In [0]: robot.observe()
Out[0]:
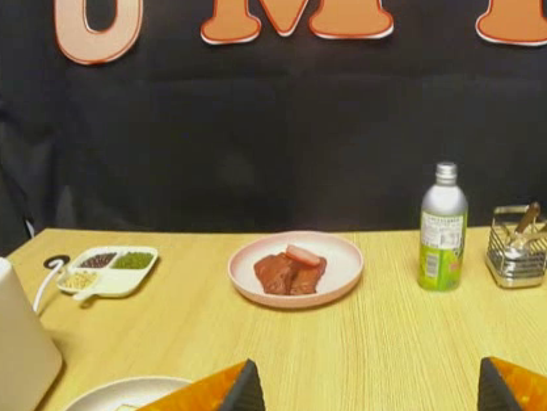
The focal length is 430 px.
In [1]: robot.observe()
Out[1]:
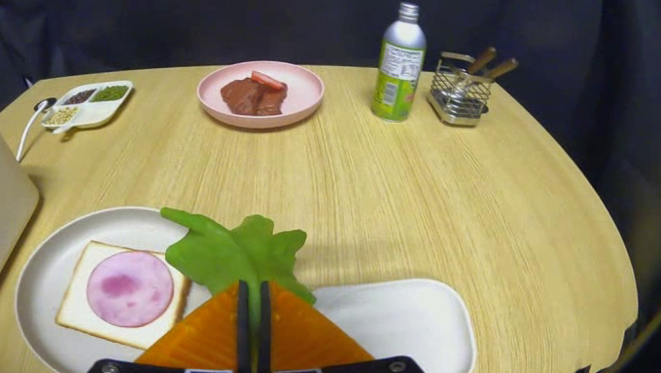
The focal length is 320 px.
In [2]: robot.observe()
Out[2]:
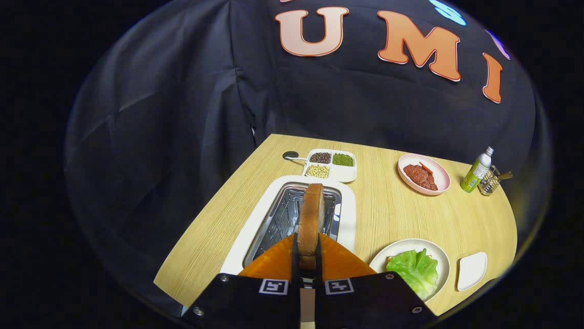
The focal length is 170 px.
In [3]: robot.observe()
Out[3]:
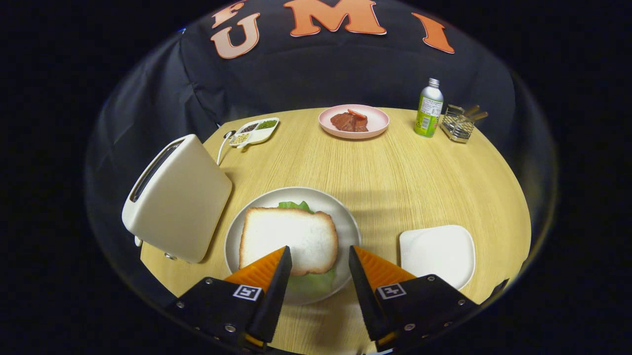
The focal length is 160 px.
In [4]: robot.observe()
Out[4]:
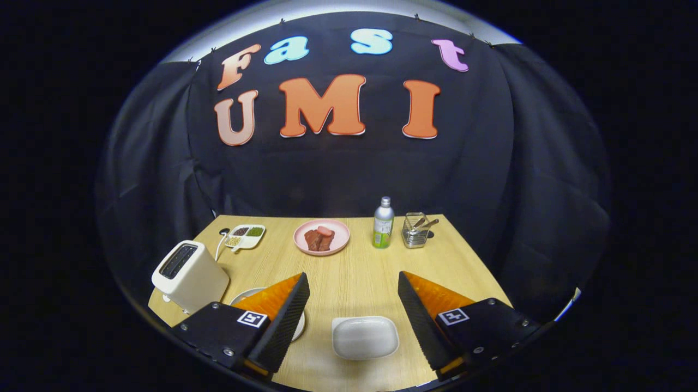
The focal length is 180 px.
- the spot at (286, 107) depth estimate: 63.9 centimeters
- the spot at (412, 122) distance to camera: 64.0 centimeters
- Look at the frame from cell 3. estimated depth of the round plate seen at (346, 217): 22.9 centimeters
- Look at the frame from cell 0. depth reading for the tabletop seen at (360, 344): 48.1 centimeters
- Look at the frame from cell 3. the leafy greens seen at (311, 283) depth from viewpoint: 16.9 centimeters
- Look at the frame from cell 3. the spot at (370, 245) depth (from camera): 21.7 centimeters
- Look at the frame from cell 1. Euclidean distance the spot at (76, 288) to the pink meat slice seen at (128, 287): 5.3 centimeters
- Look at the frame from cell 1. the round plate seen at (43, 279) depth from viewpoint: 19.6 centimeters
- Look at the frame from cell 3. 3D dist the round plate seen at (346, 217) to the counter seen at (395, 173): 16.2 centimeters
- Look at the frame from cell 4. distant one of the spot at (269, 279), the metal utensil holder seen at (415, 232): The metal utensil holder seen at (415, 232)
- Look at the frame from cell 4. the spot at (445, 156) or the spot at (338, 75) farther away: The spot at (445, 156)
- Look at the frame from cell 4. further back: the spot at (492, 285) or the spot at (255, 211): The spot at (255, 211)
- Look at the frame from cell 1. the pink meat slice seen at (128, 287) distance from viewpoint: 20.8 centimeters
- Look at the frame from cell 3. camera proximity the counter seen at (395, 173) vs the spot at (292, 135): The counter seen at (395, 173)
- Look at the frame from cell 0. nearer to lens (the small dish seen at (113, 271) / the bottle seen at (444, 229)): The bottle
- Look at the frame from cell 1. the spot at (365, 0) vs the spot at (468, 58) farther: The spot at (365, 0)
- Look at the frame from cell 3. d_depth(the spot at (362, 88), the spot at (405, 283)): 49.1 centimeters
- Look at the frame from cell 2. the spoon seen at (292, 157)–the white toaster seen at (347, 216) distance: 42.1 centimeters
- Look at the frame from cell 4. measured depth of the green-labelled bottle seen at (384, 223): 53.4 centimeters
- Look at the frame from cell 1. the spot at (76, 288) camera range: 19.3 centimeters
